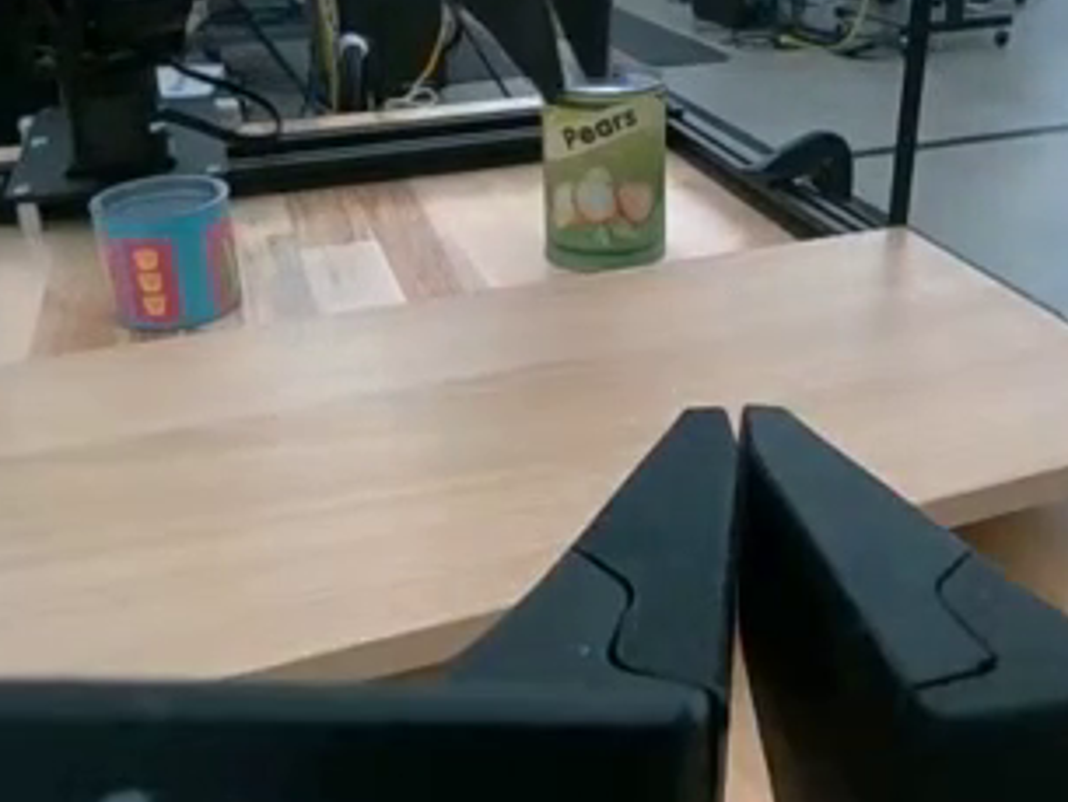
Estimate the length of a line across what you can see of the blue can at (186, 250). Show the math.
Actual span: about 5.8 cm
Edges: (103, 264), (231, 243)
Apparent span = sqrt((231 - 103)^2 + (264 - 243)^2) = 130 px
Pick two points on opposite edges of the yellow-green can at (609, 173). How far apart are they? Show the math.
Actual span: about 6.1 cm
Edges: (544, 173), (663, 173)
Apparent span = 663 - 544 = 119 px
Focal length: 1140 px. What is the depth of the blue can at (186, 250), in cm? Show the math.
Depth = focal length * actual span / apparent span = 1140 * 5.8 / 130 = 50.9 cm
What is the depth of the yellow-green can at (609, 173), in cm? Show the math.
Depth = focal length * actual span / apparent span = 1140 * 6.1 / 119 = 58.4 cm
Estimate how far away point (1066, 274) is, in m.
2.792
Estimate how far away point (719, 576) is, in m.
0.070
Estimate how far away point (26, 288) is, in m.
0.560
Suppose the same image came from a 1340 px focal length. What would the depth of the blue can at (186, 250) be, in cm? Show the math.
Depth = focal length * actual span / apparent span = 1340 * 5.8 / 130 = 59.8 cm
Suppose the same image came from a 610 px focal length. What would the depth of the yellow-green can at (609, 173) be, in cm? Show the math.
Depth = focal length * actual span / apparent span = 610 * 6.1 / 119 = 31.3 cm
